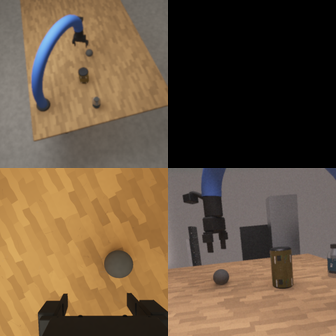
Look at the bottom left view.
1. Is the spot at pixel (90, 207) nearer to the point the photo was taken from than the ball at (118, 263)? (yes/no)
no
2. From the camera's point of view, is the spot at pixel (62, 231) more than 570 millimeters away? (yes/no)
no
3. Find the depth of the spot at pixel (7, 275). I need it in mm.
around 291 millimeters
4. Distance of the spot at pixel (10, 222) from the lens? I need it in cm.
around 28.5 centimeters
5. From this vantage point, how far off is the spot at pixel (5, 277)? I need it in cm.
around 29.2 centimeters
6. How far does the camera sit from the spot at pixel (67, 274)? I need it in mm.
around 287 millimeters
